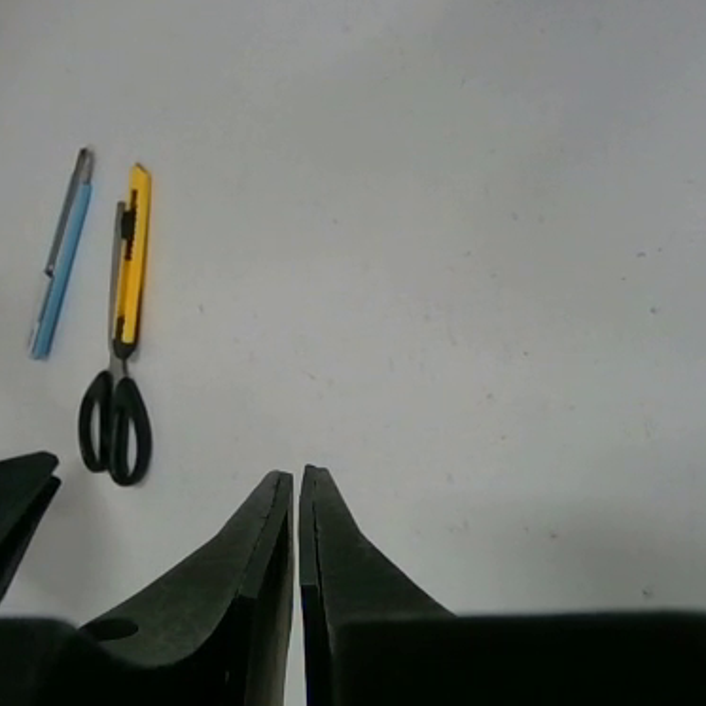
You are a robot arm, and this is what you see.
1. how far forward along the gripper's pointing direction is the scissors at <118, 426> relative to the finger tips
17.4 cm.
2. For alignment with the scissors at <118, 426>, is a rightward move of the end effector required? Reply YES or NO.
NO.
